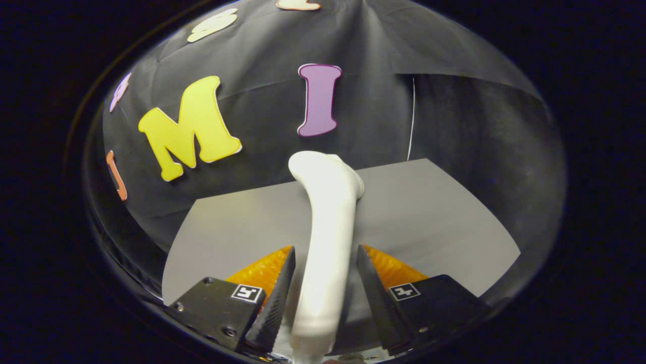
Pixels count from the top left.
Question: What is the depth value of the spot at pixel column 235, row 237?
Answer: ~0.212m

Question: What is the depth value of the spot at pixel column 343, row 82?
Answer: ~0.489m

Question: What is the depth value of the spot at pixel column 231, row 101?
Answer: ~0.397m

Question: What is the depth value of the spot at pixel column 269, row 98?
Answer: ~0.449m

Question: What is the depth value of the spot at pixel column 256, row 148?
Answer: ~0.551m

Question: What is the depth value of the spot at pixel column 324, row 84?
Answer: ~0.478m

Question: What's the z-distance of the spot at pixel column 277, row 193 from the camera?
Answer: ~0.300m

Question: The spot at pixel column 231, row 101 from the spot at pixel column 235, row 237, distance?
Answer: ~0.483m

